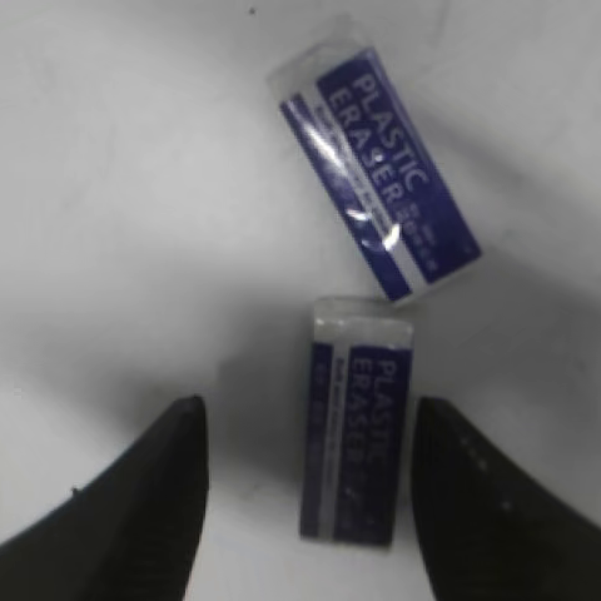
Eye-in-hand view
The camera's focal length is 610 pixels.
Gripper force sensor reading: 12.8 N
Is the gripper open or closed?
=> The gripper is open.
How far above or below the gripper's pointing line does the blue-sleeved plastic eraser seen at 357,432 sit in the in-hand camera?
=> up: 0.2 cm
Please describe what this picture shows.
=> Two wrapped plastic erasers with dark blue sleeves lie on a pale surface, with two dark gripper fingers visible at the lower edge of the view.
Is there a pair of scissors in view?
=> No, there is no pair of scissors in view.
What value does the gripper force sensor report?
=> The gripper force sensor reports 12.8 N.
